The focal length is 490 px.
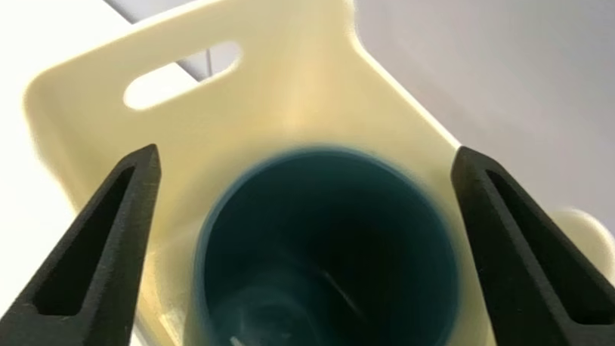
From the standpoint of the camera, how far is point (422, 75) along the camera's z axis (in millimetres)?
196

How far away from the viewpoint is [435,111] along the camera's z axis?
0.654 feet

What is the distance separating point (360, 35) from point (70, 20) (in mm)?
251

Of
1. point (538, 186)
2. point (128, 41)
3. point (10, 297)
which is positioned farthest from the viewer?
point (10, 297)

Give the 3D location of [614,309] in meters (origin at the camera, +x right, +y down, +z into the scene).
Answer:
(0.048, 0.022, 0.081)

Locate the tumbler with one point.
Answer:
[326,285]

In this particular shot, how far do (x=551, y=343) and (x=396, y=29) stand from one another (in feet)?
0.47

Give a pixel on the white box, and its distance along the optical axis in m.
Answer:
(258, 20), 0.182 m

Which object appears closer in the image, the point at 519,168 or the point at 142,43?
the point at 142,43

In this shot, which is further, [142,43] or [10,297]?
[10,297]

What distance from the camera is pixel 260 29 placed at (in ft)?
0.61

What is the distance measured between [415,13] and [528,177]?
0.233 ft

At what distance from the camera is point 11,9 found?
359 mm

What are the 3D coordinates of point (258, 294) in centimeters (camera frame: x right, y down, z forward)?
(-2.1, 5.2, 20.9)

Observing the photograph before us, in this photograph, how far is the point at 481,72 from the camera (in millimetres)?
175

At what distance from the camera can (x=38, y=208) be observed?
250mm

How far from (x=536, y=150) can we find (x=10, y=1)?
385 millimetres

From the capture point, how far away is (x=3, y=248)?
0.759 ft

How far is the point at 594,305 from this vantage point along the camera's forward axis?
0.275ft
